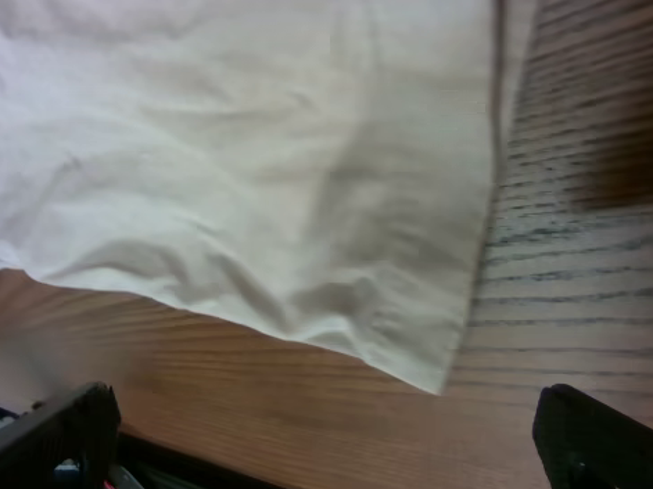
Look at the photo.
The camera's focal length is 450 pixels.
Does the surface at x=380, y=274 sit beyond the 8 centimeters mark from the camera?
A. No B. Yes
B
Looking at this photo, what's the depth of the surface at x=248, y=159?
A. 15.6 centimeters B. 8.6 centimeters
A
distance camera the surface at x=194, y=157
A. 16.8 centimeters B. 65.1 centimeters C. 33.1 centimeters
A
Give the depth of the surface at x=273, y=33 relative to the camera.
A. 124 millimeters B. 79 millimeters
A
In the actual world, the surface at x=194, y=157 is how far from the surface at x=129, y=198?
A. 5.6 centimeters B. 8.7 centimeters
A
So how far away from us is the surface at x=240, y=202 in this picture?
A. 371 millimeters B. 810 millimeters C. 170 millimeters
C
